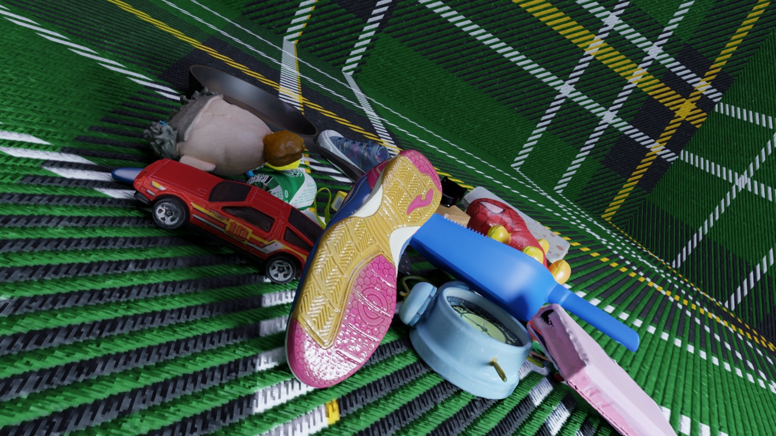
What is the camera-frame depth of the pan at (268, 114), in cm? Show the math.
Edge pixels: (189, 77), (364, 171)
Physical size across the line of sight ≈ 32.6 cm
Size in the image = √((364 − 189)² + (171 − 77)²) = 199 px
Focal length ≈ 560 px
Depth = focal length × physical size ÷ size in the image = 560 × 32.6 ÷ 199 = 91.7 cm
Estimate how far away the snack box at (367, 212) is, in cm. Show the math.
Edge pixels: (335, 197), (414, 233)
Physical size across the line of sight ≈ 11.8 cm
Size in the image = √((414 − 335)² + (233 − 197)²) = 87 px
Depth = focal length × physical size ÷ size in the image = 560 × 11.8 ÷ 87 = 76.0 cm
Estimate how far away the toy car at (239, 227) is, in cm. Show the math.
Edge pixels: (138, 173), (307, 257)
Physical size across the line of sight ≈ 17.7 cm
Size in the image = √((307 − 138)² + (257 − 173)²) = 189 px
Depth = focal length × physical size ÷ size in the image = 560 × 17.7 ÷ 189 = 52.4 cm
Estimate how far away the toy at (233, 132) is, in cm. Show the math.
Edge pixels: (153, 122), (286, 165)
Physical size across the line of sight ≈ 15.6 cm
Size in the image = √((286 − 153)² + (165 − 122)²) = 140 px
Depth = focal length × physical size ÷ size in the image = 560 × 15.6 ÷ 140 = 62.4 cm
